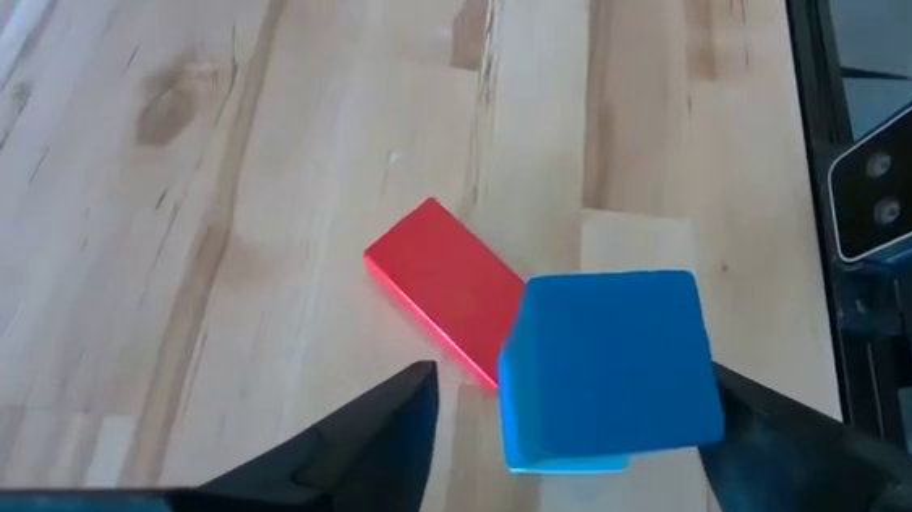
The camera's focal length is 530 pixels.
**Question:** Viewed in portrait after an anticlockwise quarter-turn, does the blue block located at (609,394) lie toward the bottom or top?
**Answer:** top

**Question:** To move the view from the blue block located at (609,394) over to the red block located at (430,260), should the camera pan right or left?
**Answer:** left

